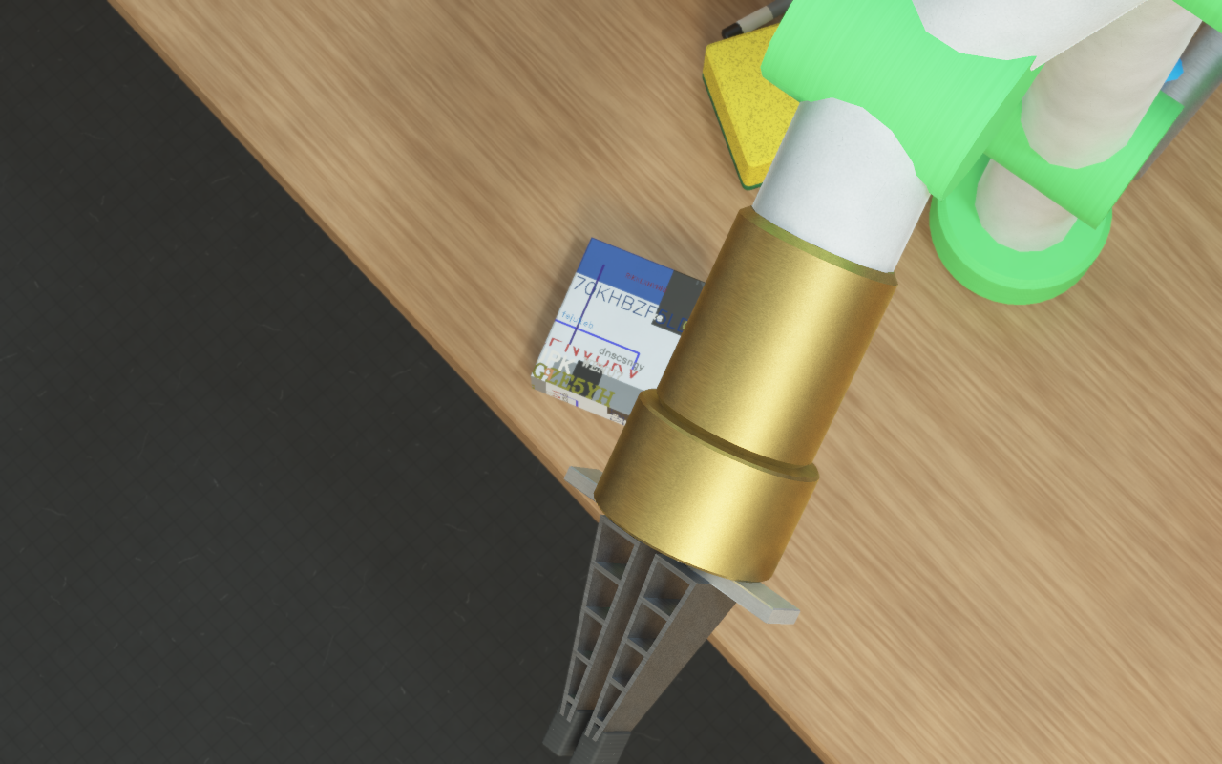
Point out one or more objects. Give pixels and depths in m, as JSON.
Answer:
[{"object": "box", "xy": [614, 330], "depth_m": 1.167}]

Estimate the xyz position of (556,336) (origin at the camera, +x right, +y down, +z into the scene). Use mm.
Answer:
(-28, -23, 1166)

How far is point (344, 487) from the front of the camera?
213.5 cm

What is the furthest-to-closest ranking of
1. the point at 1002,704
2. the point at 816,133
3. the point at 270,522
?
the point at 270,522, the point at 1002,704, the point at 816,133

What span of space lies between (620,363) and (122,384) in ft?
3.608

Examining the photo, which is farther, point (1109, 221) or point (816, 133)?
point (1109, 221)

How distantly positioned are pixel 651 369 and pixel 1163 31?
1.385 feet

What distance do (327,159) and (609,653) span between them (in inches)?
18.79

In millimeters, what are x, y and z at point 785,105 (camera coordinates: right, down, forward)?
(91, -144, 1187)

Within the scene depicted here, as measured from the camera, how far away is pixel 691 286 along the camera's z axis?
1.174 metres

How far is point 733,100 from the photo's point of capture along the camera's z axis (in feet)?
3.894

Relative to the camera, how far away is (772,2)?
1237 mm

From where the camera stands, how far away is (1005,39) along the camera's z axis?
72.9 cm

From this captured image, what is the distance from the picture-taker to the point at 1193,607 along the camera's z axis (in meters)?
1.162

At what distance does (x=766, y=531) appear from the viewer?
0.781m

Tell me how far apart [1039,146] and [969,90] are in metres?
0.309

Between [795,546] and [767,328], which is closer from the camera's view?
[767,328]

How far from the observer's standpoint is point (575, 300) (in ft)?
3.841
